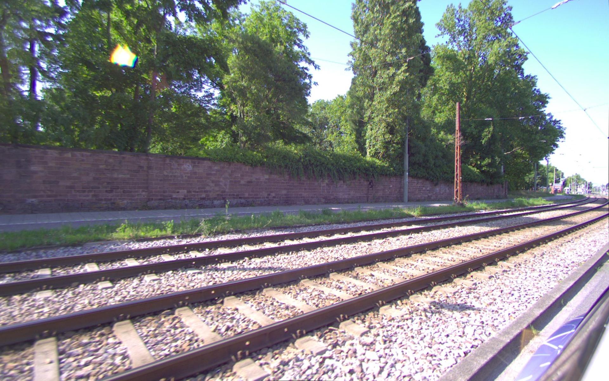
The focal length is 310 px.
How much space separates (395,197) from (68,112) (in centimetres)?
2133

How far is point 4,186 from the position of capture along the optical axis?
10.6 metres

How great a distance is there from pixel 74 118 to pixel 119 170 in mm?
2325

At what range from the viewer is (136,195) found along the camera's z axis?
517 inches

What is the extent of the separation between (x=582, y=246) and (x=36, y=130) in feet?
58.8

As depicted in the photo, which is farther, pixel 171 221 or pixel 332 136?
pixel 332 136

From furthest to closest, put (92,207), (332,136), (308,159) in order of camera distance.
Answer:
1. (332,136)
2. (308,159)
3. (92,207)

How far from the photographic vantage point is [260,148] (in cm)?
1808

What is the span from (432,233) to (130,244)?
8448 mm

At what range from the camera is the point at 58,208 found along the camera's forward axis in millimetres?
11458

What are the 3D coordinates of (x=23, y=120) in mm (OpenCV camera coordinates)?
(-9495, -2196, 10795)

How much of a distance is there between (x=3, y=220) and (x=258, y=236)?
25.4 feet

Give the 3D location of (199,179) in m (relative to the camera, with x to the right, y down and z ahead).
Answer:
(-4.74, -0.35, 14.88)

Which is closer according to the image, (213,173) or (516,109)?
(213,173)

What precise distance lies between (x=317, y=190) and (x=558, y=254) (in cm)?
1355

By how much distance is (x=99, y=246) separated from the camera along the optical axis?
7029 mm

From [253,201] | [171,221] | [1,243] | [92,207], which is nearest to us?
[1,243]

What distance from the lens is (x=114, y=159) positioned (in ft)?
41.3

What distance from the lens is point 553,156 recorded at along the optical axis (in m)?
46.4

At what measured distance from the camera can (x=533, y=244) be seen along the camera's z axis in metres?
8.00

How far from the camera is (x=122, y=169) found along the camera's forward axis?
502 inches

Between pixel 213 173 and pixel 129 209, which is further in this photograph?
pixel 213 173

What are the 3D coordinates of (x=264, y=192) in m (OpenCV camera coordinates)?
(-1.96, 0.31, 17.24)
